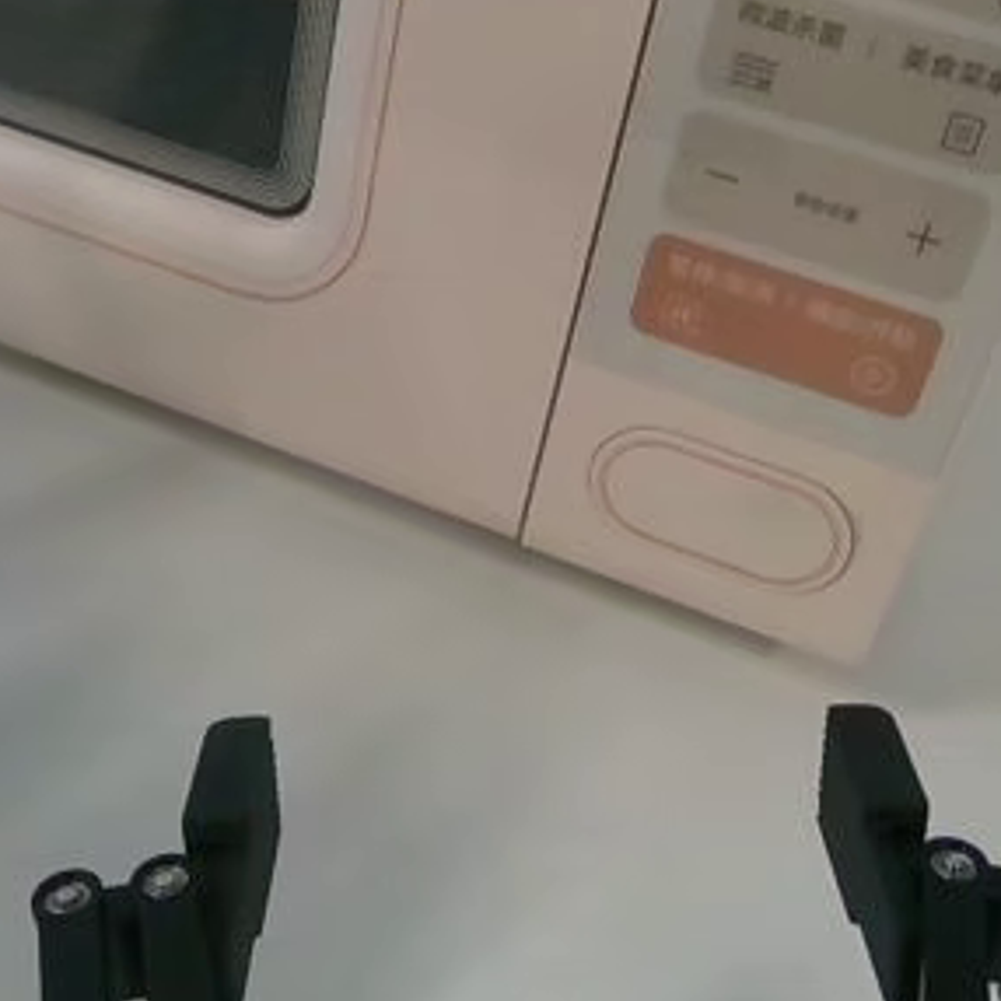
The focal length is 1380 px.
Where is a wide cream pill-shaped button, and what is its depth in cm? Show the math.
Position in the image: (722, 502)
Endpoints: (595, 467), (849, 556)
Size in pixels = √((849 - 595)² + (556 - 467)²) = 269 px
Actual size ≈ 5.7 cm
Depth = focal length × actual size / size in pixels = 1380 × 5.7 / 269 = 29.2 cm
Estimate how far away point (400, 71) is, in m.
0.281
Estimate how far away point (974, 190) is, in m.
0.250
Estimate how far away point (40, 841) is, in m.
0.240
